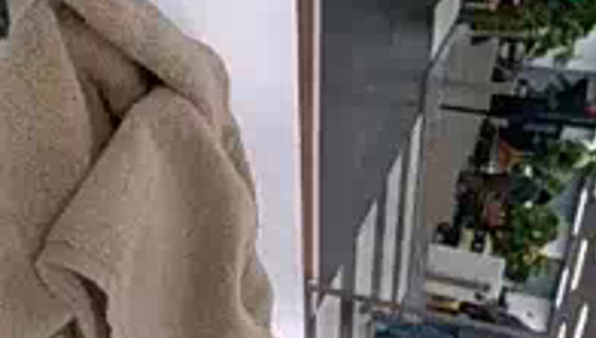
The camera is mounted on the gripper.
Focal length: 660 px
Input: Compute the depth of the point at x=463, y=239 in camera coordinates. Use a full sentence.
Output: From where the picture was taken, the point at x=463, y=239 is about 8.42 metres away.
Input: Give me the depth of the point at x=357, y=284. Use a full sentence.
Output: The camera sees the point at x=357, y=284 at a depth of 4.97 metres.
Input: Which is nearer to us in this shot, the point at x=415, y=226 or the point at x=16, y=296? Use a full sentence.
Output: Between the point at x=16, y=296 and the point at x=415, y=226, the nearer to the camera turns out to be the point at x=16, y=296.
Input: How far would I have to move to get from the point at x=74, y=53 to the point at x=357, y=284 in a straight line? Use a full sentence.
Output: Going straight from the point at x=74, y=53 to the point at x=357, y=284 covers 4.80 metres.
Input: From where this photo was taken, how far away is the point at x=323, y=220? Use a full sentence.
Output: From the viewpoint of this photo, the point at x=323, y=220 is 3.87 metres away.
